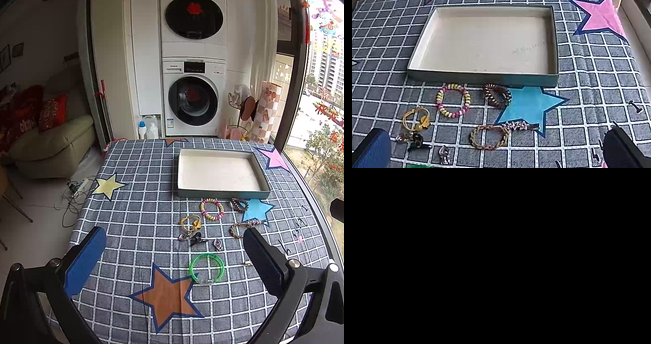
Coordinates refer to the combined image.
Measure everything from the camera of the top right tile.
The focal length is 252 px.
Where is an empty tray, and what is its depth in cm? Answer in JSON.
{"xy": [545, 80], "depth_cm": 44.8}
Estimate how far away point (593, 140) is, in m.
0.38
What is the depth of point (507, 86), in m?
0.47
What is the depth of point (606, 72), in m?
0.47
